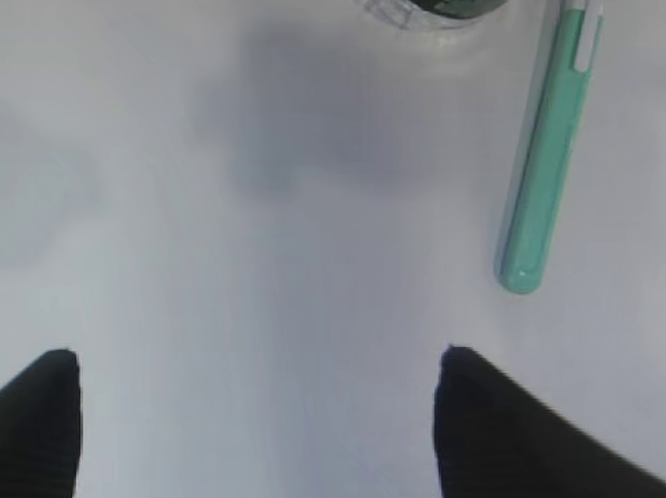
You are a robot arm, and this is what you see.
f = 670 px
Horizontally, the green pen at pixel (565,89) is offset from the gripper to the right.
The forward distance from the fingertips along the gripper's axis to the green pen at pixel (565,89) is 6.8 in.
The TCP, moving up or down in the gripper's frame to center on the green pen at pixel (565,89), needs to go 1.1 in up.
